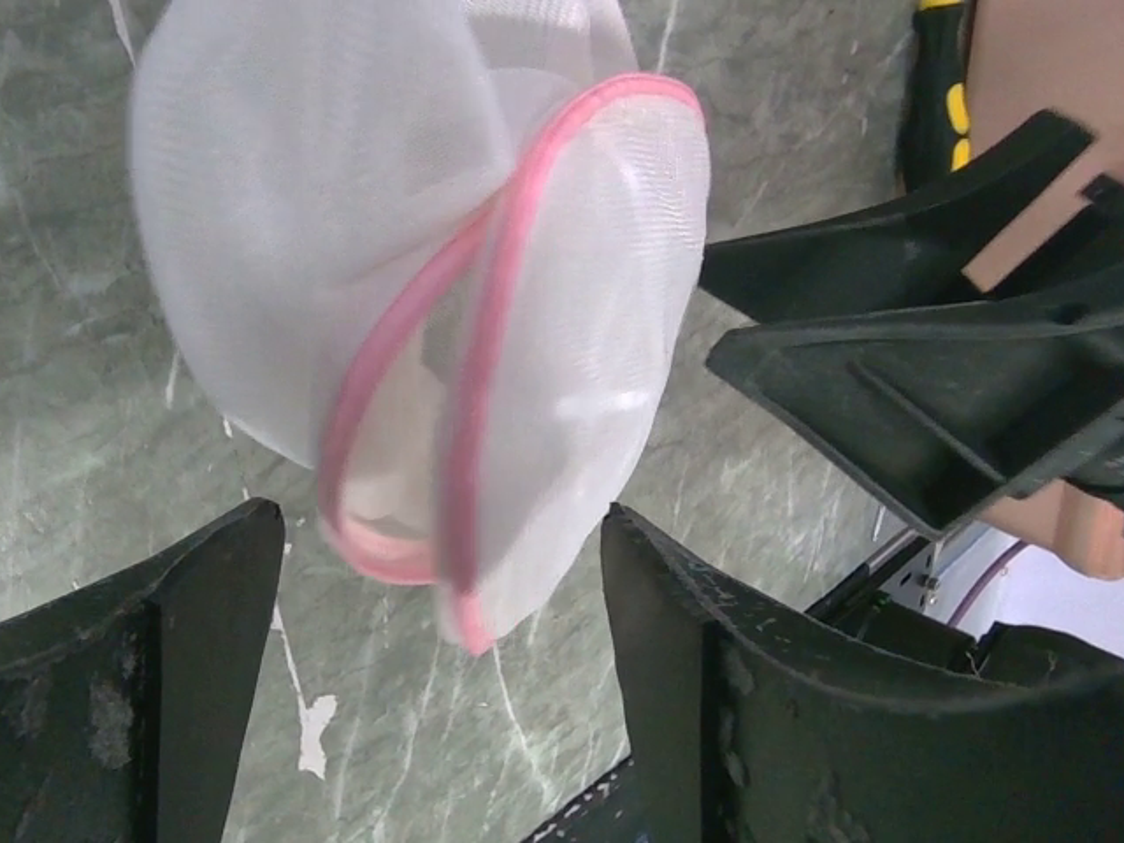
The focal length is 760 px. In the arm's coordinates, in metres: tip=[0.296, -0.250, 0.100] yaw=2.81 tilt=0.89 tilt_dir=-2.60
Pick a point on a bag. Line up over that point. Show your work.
Bag: pixel (424, 174)
Spot straight below the gripper: (425, 508)
Gap right in the image ~ 0.010 m
Gap up in the image ~ 0.066 m
Image right, in the arm's axes = (cos(yaw), sin(yaw)) = (cos(2.81), sin(2.81)) = (-0.946, 0.326)
Image up, in the arm's axes = (-sin(yaw), cos(yaw)) = (-0.326, -0.946)
Move = gap right * image right + gap up * image up = 0.010 * (-0.946, 0.326) + 0.066 * (-0.326, -0.946) = (-0.031, -0.059) m
New position = tip + move = (0.296, -0.250) + (-0.031, -0.059) = (0.265, -0.309) m
Length of the move = sqrt((-0.031)**2 + (-0.059)**2) = 0.067 m
Lined up before the move (within 0.02 m)? 0.067 >= 0.02, so no
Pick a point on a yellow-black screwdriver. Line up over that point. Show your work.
Yellow-black screwdriver: pixel (935, 150)
Spot straight below the gripper: (425, 508)
Gap right in the image ~ 0.347 m
Gap up in the image ~ 0.098 m
Image right, in the arm's axes = (cos(yaw), sin(yaw)) = (cos(2.81), sin(2.81)) = (-0.946, 0.326)
Image up, in the arm's axes = (-sin(yaw), cos(yaw)) = (-0.326, -0.946)
Move = gap right * image right + gap up * image up = 0.347 * (-0.946, 0.326) + 0.098 * (-0.326, -0.946) = (-0.360, 0.020) m
New position = tip + move = (0.296, -0.250) + (-0.360, 0.020) = (-0.064, -0.230) m
Length of the move = sqrt((-0.360)**2 + 0.020**2) = 0.361 m
Lined up before the move (within 0.02 m)? 0.361 >= 0.02, so no
